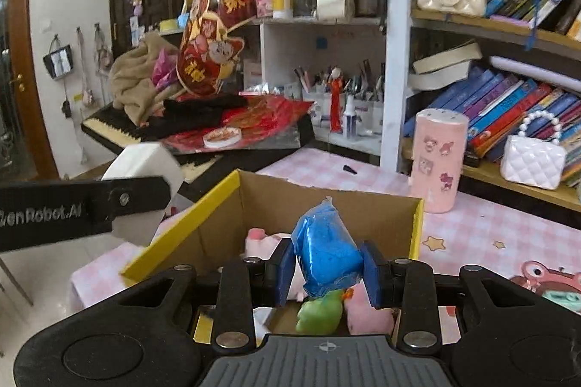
Query: Give the pixel coordinates of a pink plush toy.
Result: column 262, row 241
Query: Locate the pink checked tablecloth with one point.
Result: column 487, row 233
Query: The green toy — depth, in cm? Tell me briefly.
Result: Measured from the camera, the green toy is 29.1cm away.
